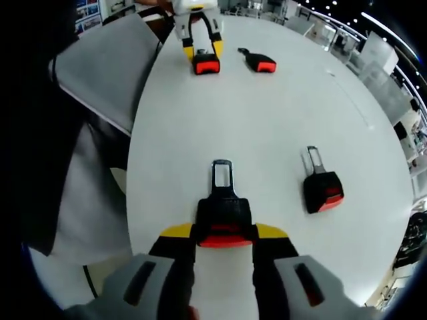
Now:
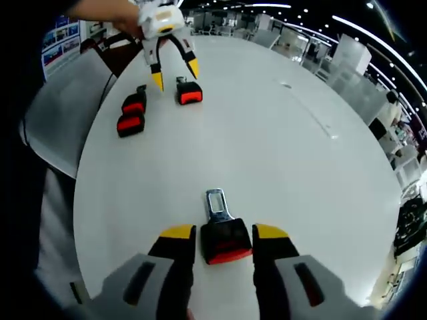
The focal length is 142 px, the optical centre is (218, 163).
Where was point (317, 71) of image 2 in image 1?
[345, 64]
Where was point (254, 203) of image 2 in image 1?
[333, 165]
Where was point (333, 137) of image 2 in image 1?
[370, 127]
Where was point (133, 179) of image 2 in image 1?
[228, 131]
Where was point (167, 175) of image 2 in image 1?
[265, 131]
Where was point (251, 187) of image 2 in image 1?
[329, 151]
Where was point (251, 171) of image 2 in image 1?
[327, 139]
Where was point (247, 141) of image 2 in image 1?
[319, 114]
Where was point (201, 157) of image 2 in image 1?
[291, 120]
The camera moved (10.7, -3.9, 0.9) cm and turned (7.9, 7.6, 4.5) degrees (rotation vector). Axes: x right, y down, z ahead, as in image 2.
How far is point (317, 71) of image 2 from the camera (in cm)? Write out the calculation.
In image 1: (345, 64)
Lens distortion: too large to triangulate
Depth by eye: about 218.9 cm
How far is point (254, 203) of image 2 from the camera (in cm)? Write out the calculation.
In image 1: (333, 165)
Lens distortion: too large to triangulate
Depth by eye: about 17.8 cm
